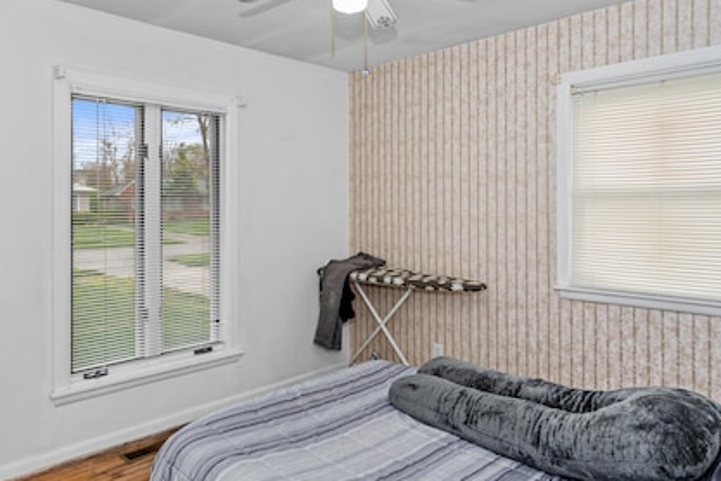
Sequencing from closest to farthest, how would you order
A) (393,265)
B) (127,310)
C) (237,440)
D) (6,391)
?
1. (237,440)
2. (6,391)
3. (127,310)
4. (393,265)

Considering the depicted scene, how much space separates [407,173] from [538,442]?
98.1 inches

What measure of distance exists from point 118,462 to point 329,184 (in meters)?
2.38

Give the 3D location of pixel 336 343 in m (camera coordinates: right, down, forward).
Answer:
(-0.19, 0.76, 4.03)

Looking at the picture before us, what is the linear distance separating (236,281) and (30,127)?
1.54m

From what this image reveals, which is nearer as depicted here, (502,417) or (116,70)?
(502,417)

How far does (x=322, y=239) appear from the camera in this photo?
4.20 metres

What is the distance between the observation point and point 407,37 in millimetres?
3431

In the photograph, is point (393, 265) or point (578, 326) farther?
point (393, 265)

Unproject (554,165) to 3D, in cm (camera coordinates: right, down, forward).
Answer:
(114, -45, 327)

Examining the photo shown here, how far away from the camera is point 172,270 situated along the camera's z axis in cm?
337

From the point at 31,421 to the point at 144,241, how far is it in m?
1.12

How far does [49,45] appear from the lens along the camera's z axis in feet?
8.90

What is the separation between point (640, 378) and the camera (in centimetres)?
301

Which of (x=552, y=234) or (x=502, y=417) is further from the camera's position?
(x=552, y=234)

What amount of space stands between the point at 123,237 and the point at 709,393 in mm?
3253

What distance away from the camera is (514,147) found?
343 cm

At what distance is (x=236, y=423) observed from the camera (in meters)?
2.00

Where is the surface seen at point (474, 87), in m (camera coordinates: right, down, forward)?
(0.75, -1.01, 3.59)

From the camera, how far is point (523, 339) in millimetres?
3435

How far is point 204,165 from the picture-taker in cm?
352

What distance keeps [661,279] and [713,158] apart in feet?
2.17

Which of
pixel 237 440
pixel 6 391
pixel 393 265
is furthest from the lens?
pixel 393 265
